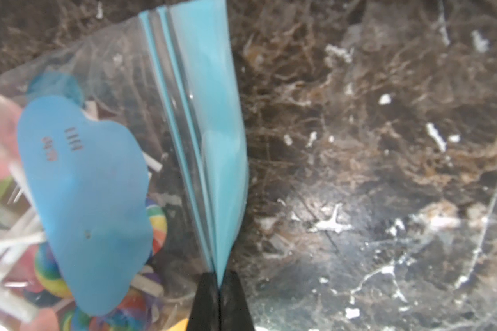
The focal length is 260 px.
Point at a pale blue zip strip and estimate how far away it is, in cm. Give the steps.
Pixel: (143, 14)
Opposite edges: (143, 12), (211, 270)
Apparent span = sqrt((211 - 143)^2 + (270 - 12)^2) = 267 px
Real span: about 8.3 cm
Distance = focal length * real span / apparent span = 260 * 8.3 / 267 = 8.1 cm
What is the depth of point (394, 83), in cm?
7.9
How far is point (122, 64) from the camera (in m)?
0.08
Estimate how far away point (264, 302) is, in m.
0.10
